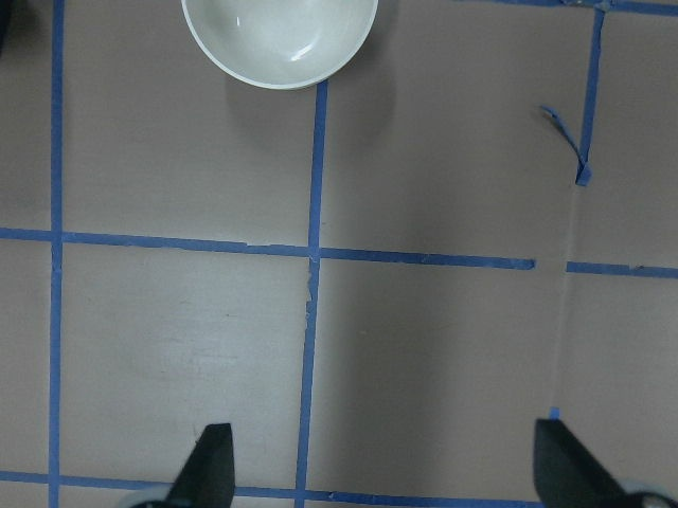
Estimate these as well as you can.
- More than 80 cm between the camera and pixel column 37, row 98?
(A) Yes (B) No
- (B) No
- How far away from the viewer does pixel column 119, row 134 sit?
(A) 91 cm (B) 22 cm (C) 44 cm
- (C) 44 cm
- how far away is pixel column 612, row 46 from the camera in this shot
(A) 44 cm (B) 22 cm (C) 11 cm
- (A) 44 cm
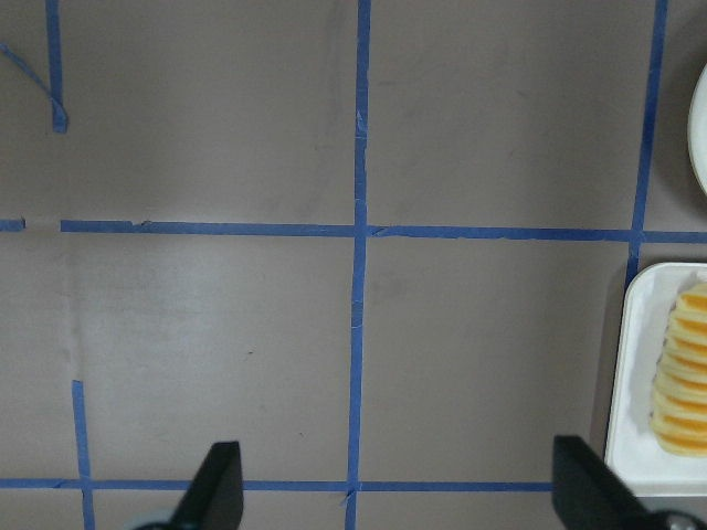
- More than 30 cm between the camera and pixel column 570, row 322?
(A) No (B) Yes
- (B) Yes
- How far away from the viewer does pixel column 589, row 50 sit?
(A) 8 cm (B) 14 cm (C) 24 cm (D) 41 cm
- (D) 41 cm
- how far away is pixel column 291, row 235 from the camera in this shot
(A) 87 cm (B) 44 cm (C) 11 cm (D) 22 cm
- (B) 44 cm
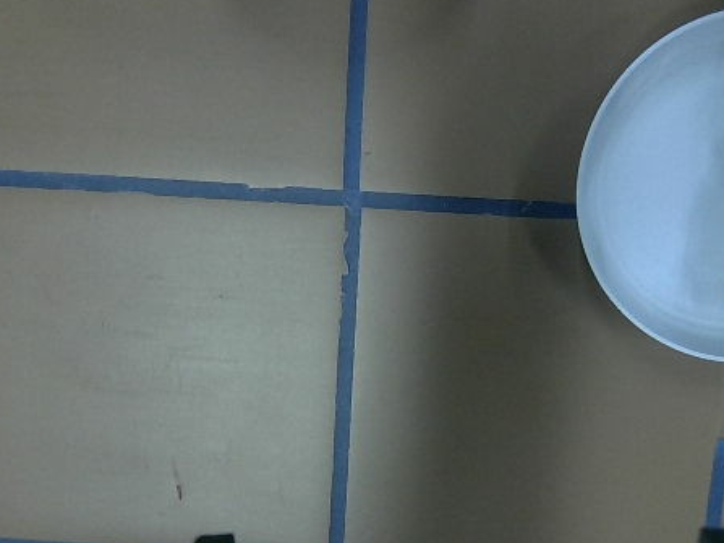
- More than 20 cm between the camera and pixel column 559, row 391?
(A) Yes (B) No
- (A) Yes
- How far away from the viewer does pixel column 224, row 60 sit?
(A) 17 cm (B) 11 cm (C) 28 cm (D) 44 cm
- (D) 44 cm
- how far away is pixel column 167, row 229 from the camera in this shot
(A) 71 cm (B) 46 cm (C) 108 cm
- (B) 46 cm
